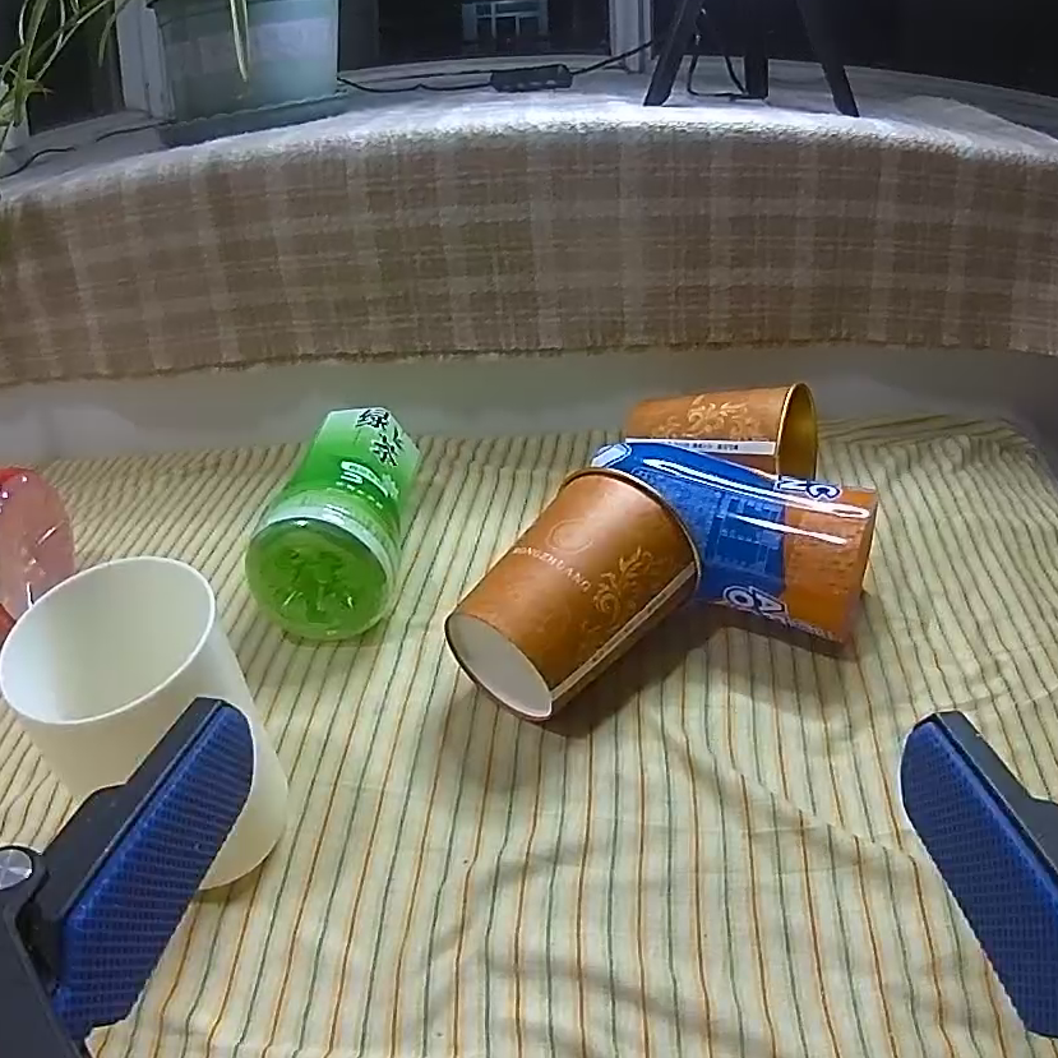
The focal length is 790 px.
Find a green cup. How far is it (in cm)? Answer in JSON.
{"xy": [336, 530], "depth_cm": 30.5}
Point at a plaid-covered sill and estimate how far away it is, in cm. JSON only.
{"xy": [438, 255], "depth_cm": 41.6}
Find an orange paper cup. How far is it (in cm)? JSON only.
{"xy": [585, 600], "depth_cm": 27.7}
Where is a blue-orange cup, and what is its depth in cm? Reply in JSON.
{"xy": [770, 543], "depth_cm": 30.0}
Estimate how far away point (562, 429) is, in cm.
47.9
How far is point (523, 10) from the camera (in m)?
1.034
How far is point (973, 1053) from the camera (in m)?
0.161
